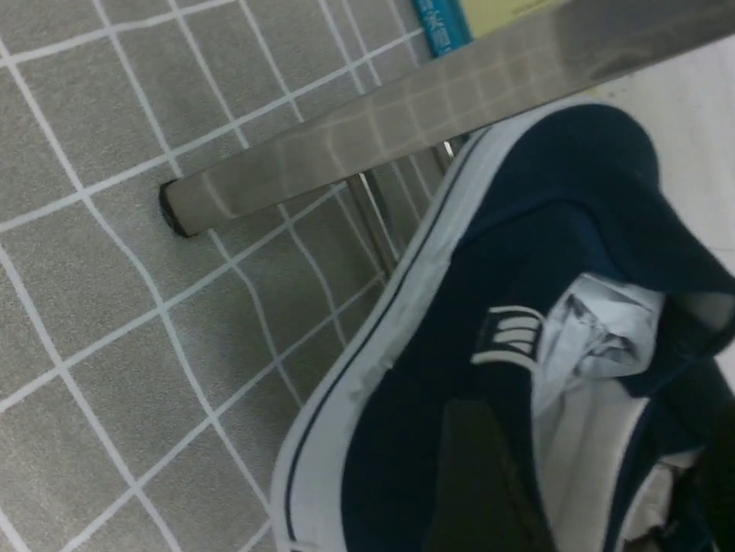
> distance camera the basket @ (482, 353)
Not in this picture.
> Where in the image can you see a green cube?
Not in this picture.
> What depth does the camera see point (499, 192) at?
9.5 inches.
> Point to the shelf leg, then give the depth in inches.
(381, 145), 7.5 inches
